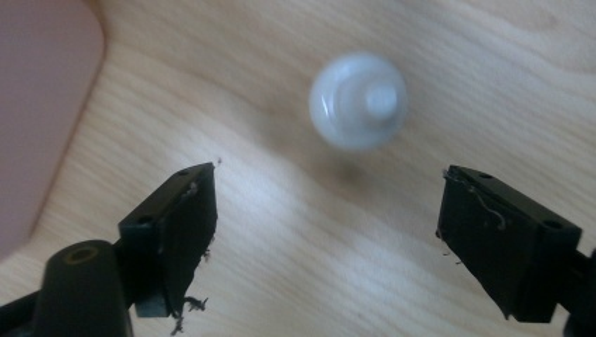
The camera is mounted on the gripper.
Prompt: i need the depth for the spot at pixel (350, 132)
Measure in centimetres.
Response: 14.6 centimeters

Prompt: The spot at pixel (80, 170) is how far from the camera, in centimetres?
Response: 15.9 centimeters

Prompt: I want the one farther from the camera, the spot at pixel (494, 75) or the spot at pixel (349, 313).
Response: The spot at pixel (349, 313)

Prompt: Checking: how far is the spot at pixel (387, 230) from my camera right now, in centimetres?
Response: 15.5 centimeters

Prompt: Give the 3D distance separating the spot at pixel (387, 230) and the spot at pixel (228, 141). Measure in centimetres.
Response: 9.2 centimeters

Prompt: How distant is the spot at pixel (350, 132) from the spot at pixel (349, 313), in centimetres?
Response: 9.8 centimeters

Prompt: How far is the spot at pixel (228, 141) from me, looking through this camera, in centimetres?
Response: 15.1 centimeters

Prompt: How much distance separates the camera from the spot at pixel (139, 37), in centimetres?
Response: 14.4 centimeters

